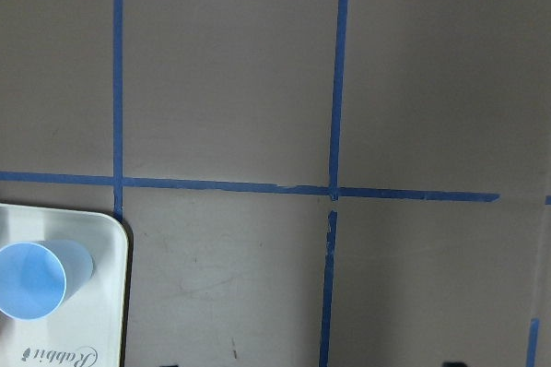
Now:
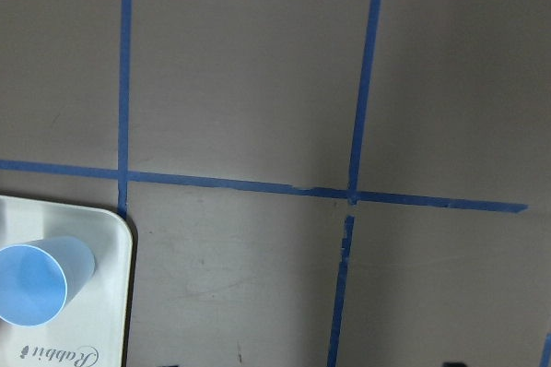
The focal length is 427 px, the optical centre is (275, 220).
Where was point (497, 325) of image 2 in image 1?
[481, 311]
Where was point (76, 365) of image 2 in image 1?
[76, 366]
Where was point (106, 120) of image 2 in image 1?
[102, 130]
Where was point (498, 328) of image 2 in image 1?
[482, 315]
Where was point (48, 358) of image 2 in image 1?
[48, 360]
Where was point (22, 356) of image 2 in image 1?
[24, 359]
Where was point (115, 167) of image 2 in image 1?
[111, 174]
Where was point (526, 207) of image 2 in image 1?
[498, 196]
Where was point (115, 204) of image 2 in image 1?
[111, 208]
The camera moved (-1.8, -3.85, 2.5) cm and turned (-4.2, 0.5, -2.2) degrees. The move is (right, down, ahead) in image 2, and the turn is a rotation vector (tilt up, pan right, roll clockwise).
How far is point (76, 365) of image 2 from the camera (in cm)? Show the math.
In image 1: (76, 366)
Lens distortion: small
Without the rotation = (76, 366) rotated by (4.2, -0.5, 2.2) degrees = (71, 325)
Shift in y = 325 - 365 = -40 px
Pixels from centre = 325 - 220 = 105 px
Depth = (focal length * move down - pixels from centre * move ahead) / shift = (427 * (-3.85) - 105 * 2.5) / (-40) = (-1643.95 - 262.5) / (-40) = -1906.45 / (-40) = 47.7 cm
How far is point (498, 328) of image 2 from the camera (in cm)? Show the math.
In image 1: (482, 315)
Lens distortion: small
Without the rotation = (482, 315) rotated by (4.2, -0.5, 2.2) degrees = (471, 290)
Shift in y = 290 - 328 = -38 px
Pixels from centre = 290 - 220 = 70 px
Depth = (focal length * move down - pixels from centre * move ahead) / shift = (427 * (-3.85) - 70 * 2.5) / (-38) = (-1643.95 - 175) / (-38) = -1818.95 / (-38) = 47.9 cm
